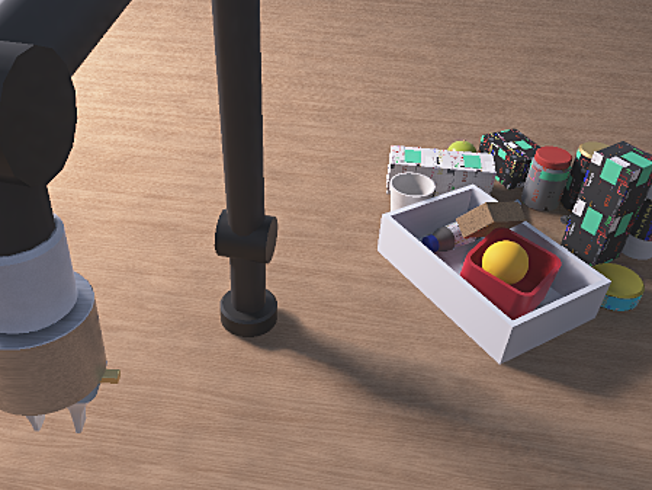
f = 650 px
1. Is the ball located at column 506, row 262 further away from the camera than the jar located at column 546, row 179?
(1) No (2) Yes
(1)
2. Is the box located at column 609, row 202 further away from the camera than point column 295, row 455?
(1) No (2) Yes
(2)
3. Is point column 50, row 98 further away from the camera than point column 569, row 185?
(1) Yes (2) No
(2)
